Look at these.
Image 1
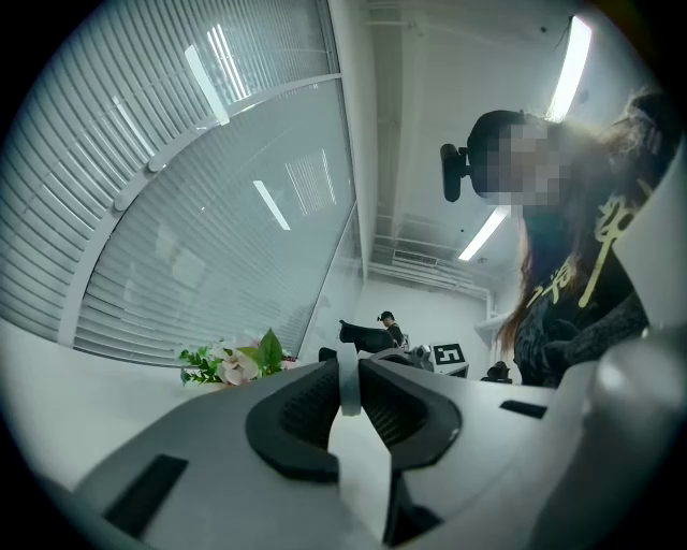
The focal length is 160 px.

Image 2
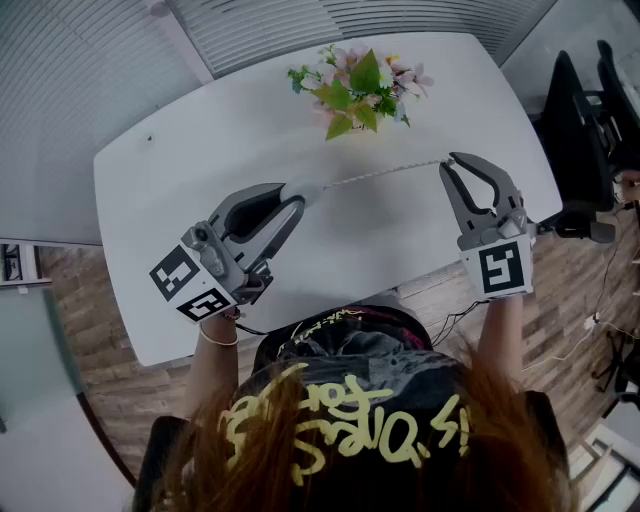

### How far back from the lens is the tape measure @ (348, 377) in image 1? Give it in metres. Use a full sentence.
The z-distance from the camera to the tape measure @ (348, 377) in image 1 is 0.100 m.

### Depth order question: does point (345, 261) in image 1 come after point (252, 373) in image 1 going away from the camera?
yes

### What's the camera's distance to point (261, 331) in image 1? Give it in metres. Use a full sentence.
The range from the camera to point (261, 331) in image 1 is 0.646 m.

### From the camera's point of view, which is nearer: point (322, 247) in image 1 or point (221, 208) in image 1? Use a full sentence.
Point (322, 247) in image 1 and point (221, 208) in image 1 differ in depth, and the closer of them is point (221, 208) in image 1.

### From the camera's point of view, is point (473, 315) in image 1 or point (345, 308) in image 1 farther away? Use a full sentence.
In terms of distance to the camera, between point (345, 308) in image 1 and point (473, 315) in image 1 the larger belongs to point (473, 315) in image 1.

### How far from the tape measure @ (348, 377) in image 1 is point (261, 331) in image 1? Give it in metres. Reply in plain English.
Straight-line distance, point (261, 331) in image 1 to the tape measure @ (348, 377) in image 1: 0.678 m.

